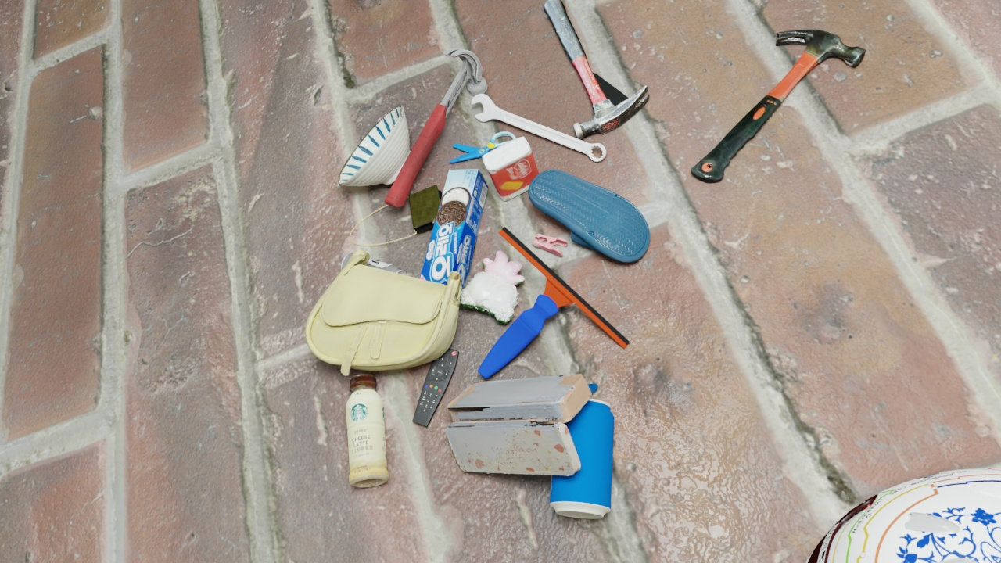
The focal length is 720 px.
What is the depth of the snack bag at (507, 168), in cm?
116.7
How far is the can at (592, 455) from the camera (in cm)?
95.5
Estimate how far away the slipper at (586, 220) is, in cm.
112.8
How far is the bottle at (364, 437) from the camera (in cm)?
106.5
